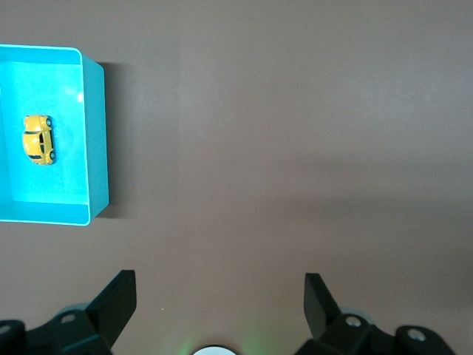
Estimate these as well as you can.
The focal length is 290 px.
How much length does the yellow beetle car have (cm)? Digits only.
10.3

Estimate the distance that separates the turquoise bin near (53, 81) and the yellow beetle car near (38, 147). Give it in cm. Digits only.
14.1

